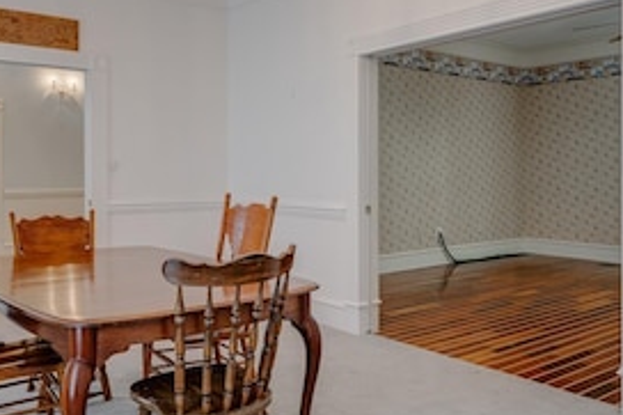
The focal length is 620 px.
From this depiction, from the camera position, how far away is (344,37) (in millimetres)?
4532

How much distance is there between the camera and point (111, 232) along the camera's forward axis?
5137 mm

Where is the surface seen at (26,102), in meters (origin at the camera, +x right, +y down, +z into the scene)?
(-3.79, -1.41, 7.90)

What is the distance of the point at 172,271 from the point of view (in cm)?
174

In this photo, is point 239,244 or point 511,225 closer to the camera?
point 239,244

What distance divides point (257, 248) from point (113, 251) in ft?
2.55

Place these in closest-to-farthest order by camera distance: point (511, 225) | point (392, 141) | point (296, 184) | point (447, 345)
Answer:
point (447, 345) → point (296, 184) → point (392, 141) → point (511, 225)

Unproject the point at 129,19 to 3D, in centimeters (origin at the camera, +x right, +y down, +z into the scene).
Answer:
(-157, -162, 514)

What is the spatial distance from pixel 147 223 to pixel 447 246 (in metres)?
4.00

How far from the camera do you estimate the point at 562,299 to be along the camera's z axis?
5607 millimetres

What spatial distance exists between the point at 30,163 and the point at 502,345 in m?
6.40

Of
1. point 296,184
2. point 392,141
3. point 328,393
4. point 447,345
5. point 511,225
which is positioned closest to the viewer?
point 328,393

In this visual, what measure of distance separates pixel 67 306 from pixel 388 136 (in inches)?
218

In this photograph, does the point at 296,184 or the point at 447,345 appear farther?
the point at 296,184

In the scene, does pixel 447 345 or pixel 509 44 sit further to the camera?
pixel 509 44

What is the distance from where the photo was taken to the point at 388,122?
7.09 m

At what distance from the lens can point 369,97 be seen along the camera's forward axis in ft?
14.7

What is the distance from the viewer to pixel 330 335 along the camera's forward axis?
4.43m

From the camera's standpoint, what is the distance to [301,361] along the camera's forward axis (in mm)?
3843

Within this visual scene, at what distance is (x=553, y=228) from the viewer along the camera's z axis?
329 inches

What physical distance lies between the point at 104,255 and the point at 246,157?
8.55 ft

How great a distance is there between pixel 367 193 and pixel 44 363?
267 centimetres

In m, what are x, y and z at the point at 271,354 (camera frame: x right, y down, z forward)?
(-0.14, 0.48, 2.06)
